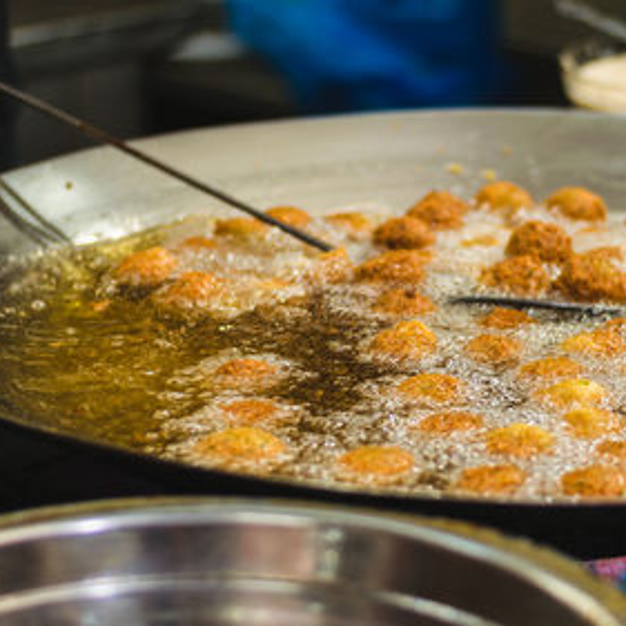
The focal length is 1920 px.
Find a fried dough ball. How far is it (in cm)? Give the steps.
Pixel: (239, 446)
Edges: (192, 448), (284, 446)
Size in pixels = sqrt((284 - 192)**2 + (448 - 446)**2) = 92 px
Real size ~ 4.3 cm
Depth = focal length * real size / size in pixels = 1920 * 4.3 / 92 = 89.7 cm
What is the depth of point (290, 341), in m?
1.05
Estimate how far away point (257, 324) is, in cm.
107.9
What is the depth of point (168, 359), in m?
1.03
